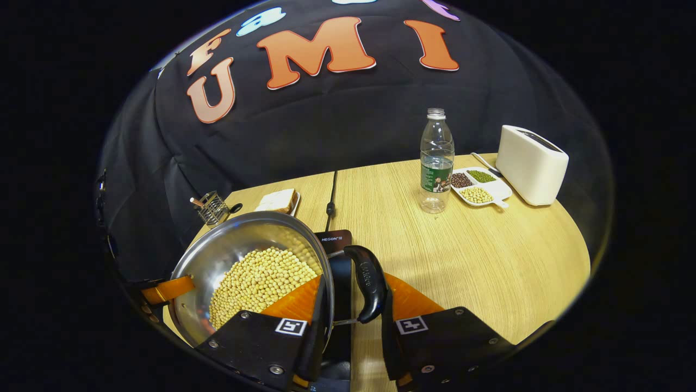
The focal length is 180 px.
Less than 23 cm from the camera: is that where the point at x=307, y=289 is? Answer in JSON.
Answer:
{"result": true}
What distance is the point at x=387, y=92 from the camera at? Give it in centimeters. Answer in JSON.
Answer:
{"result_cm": 42.6}
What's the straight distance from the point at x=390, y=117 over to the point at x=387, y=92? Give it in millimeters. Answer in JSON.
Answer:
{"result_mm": 94}
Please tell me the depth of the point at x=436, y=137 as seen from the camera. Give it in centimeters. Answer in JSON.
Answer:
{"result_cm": 22.8}
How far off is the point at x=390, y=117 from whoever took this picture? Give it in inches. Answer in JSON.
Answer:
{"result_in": 19.0}
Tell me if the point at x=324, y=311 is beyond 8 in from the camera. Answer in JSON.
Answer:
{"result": false}
